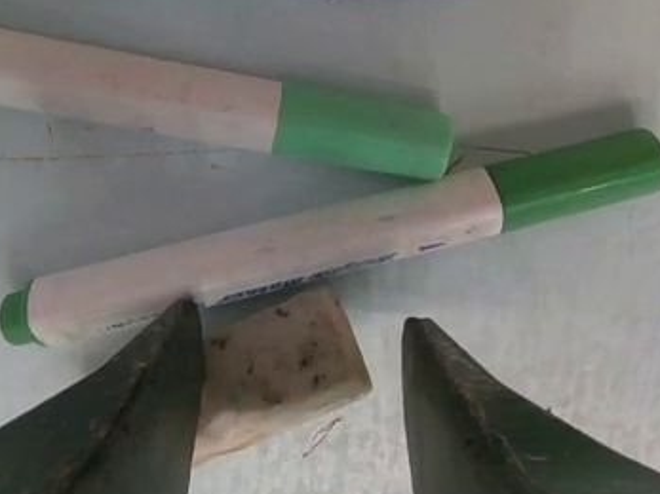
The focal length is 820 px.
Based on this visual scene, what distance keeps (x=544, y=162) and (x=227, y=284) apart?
0.060 meters

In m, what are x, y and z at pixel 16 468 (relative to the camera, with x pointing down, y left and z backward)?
(0.022, 0.031, -0.080)

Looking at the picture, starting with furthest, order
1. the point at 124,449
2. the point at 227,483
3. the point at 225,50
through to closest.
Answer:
the point at 227,483 > the point at 225,50 > the point at 124,449

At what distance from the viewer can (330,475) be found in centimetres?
17.1

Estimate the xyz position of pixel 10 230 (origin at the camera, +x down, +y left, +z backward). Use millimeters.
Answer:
(-3, 60, -151)

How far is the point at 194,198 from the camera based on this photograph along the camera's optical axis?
0.494ft

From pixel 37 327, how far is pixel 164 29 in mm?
58

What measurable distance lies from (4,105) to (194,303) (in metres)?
0.047

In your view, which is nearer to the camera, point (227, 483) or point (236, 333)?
point (236, 333)

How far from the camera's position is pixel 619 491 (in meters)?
0.073

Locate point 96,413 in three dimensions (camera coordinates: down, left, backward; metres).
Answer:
(0.020, 0.028, -0.097)

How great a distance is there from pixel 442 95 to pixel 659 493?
0.089 metres

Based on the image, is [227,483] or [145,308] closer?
[145,308]

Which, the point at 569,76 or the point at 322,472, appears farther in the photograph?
the point at 322,472

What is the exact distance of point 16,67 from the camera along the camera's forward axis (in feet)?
0.435

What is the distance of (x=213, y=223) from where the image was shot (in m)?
0.152

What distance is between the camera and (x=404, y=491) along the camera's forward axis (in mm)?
173

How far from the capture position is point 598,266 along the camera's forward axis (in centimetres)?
15.9

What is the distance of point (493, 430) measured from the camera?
0.300 ft

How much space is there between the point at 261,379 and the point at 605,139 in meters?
0.075

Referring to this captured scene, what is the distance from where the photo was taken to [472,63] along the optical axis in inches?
5.73

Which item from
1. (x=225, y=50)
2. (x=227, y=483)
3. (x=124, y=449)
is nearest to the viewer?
(x=124, y=449)

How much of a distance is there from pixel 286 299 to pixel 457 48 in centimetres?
5.5
